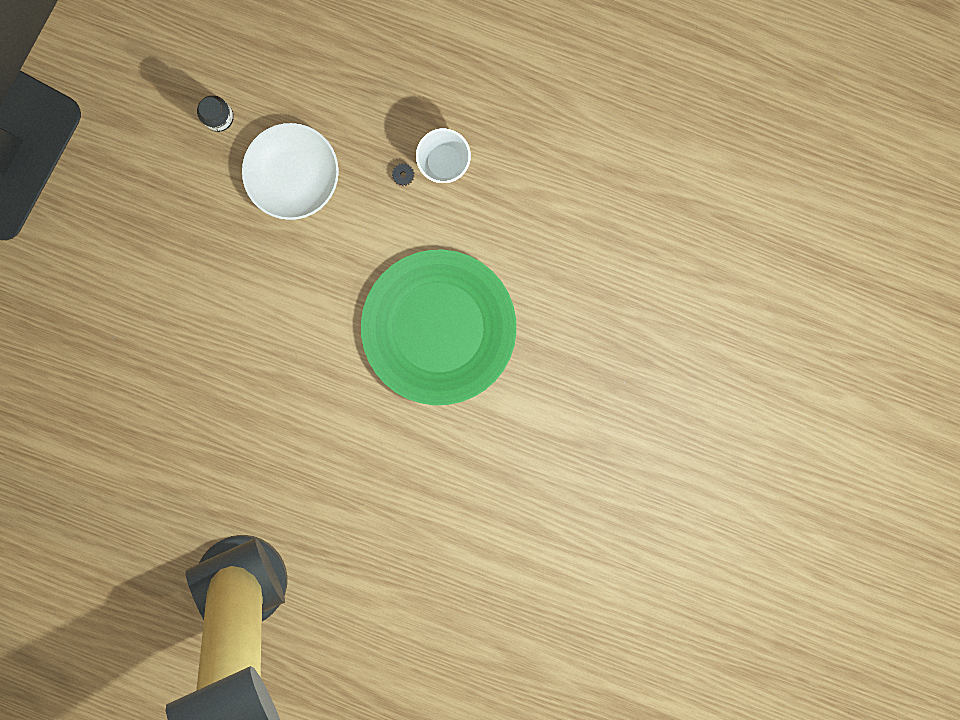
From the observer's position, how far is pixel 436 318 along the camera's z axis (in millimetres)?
3395

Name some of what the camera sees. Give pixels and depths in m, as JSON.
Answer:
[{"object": "plate", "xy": [438, 327], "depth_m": 3.395}, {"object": "bowl", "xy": [290, 171], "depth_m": 3.397}]

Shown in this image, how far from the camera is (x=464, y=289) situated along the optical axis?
3.395 metres

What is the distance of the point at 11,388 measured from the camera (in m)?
3.400

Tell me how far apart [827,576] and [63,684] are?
3.488ft

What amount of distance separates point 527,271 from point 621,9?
0.384 meters

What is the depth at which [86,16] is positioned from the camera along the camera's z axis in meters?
3.402

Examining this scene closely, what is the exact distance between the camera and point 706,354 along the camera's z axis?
3.398 meters

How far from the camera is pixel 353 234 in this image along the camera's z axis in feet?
11.155

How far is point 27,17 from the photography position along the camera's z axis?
3.180 m

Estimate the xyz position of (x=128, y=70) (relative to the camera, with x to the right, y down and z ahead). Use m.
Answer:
(-0.485, -0.399, 3.402)

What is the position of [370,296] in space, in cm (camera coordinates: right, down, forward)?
(-15.0, -8.7, 337.7)

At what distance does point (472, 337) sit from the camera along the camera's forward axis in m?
3.395

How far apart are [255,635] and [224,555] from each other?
29.5cm

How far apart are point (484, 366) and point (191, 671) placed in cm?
58.3
